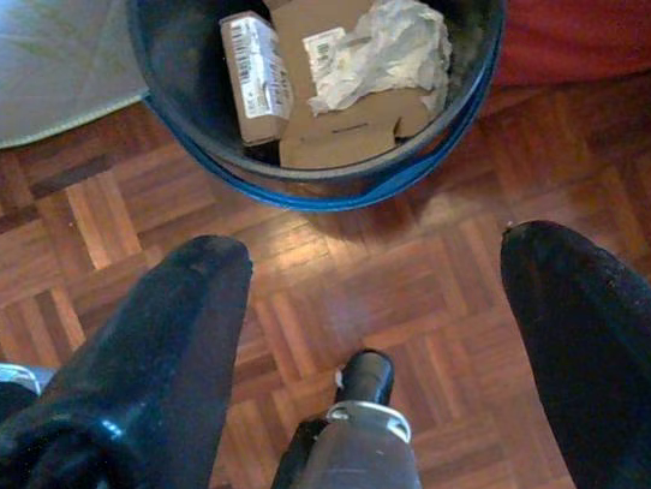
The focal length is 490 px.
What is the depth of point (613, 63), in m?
0.568
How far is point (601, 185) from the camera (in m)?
0.638
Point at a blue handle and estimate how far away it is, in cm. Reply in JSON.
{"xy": [332, 203], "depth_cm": 46.8}
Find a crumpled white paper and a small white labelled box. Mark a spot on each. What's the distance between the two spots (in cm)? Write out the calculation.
Crumpled white paper: at (383, 54), depth ≈ 46.8 cm
Small white labelled box: at (256, 79), depth ≈ 48.3 cm
Offset in the image plane ≈ 12.8 cm
Depth offset = 48.3 - 46.8 = 1.5 cm
Straight-line distance = √(offset in the image plane² + depth offset²) = √(12.8² + 1.5²) = 12.9 cm
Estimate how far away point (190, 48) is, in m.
0.452
